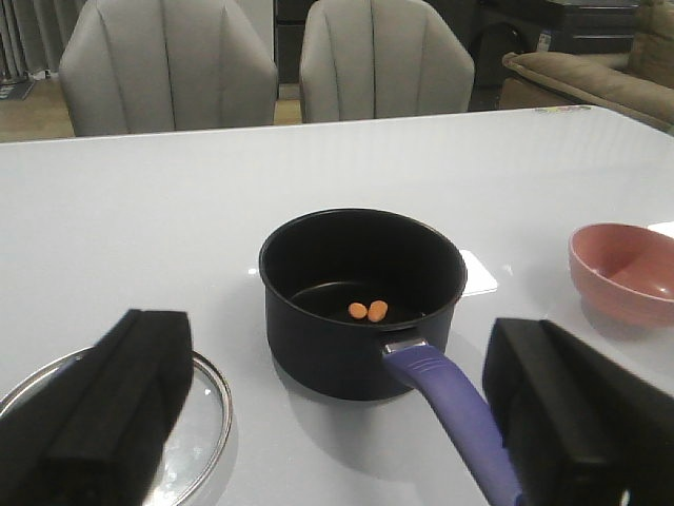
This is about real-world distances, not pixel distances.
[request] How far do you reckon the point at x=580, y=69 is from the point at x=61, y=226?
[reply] About 158.1 cm
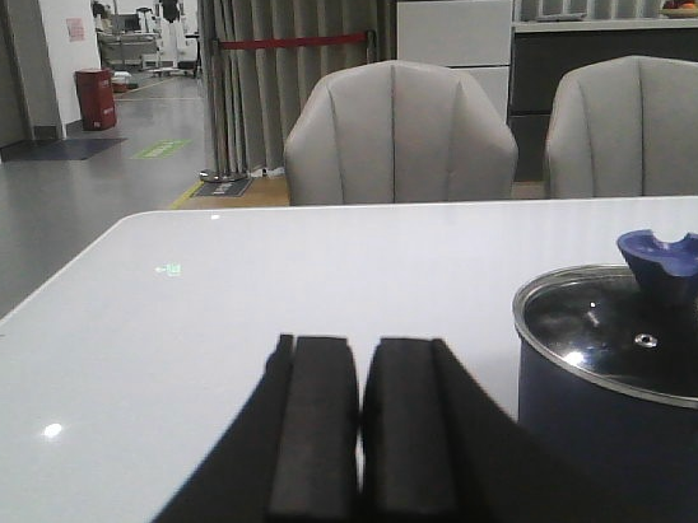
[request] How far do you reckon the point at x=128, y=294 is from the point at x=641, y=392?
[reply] About 50.4 cm
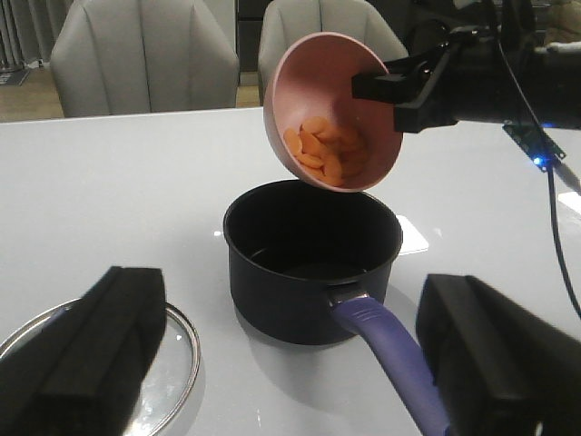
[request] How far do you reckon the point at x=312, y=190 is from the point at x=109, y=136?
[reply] About 44.8 cm
